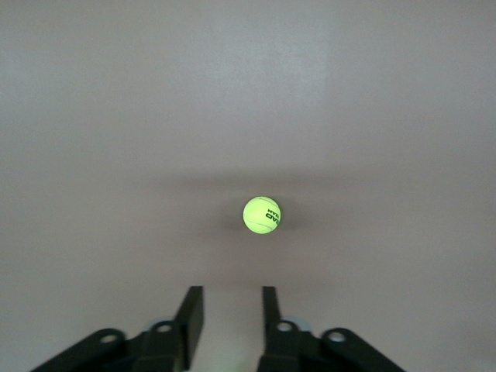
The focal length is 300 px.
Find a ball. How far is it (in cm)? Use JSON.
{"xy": [262, 215], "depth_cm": 47.3}
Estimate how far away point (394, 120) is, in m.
0.478
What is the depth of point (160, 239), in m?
0.556
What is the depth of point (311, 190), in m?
0.518
